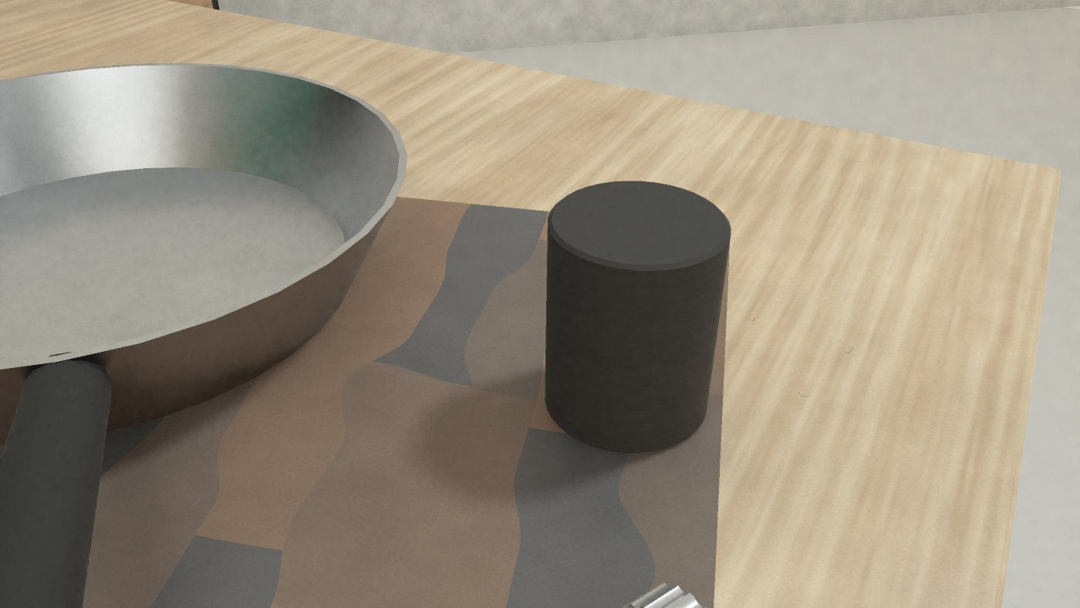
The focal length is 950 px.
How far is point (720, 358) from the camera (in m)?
0.335
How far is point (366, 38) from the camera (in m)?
0.622
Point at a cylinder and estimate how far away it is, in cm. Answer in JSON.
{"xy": [632, 312], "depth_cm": 26.4}
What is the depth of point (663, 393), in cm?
28.1
